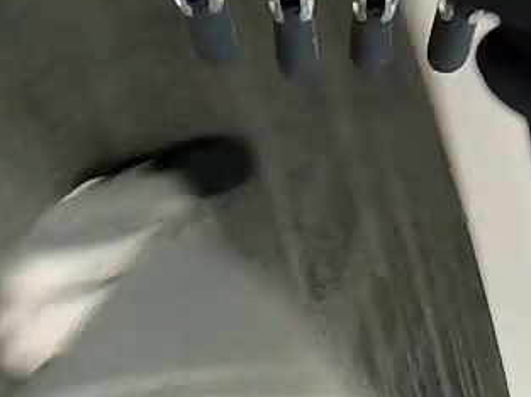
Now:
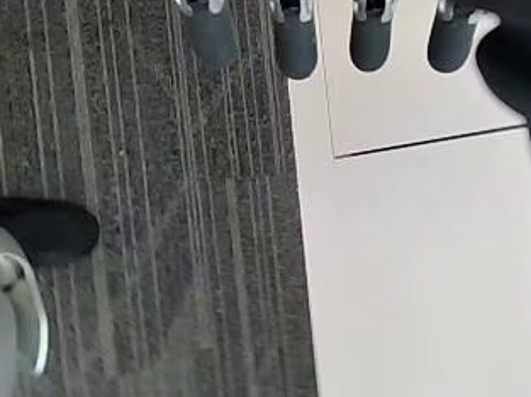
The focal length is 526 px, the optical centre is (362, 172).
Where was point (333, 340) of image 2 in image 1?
[496, 258]
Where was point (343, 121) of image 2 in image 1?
hidden
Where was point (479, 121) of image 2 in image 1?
out of view
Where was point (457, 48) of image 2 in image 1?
on the gripper
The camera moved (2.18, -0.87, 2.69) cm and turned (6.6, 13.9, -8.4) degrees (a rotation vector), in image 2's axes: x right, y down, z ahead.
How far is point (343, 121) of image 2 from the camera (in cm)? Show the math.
Same point in image 1: hidden, so can't triangulate
Estimated depth ≈ 66.5 cm
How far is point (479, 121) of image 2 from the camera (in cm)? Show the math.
Same point in image 1: out of view, so can't triangulate
Estimated depth ≈ 49.1 cm
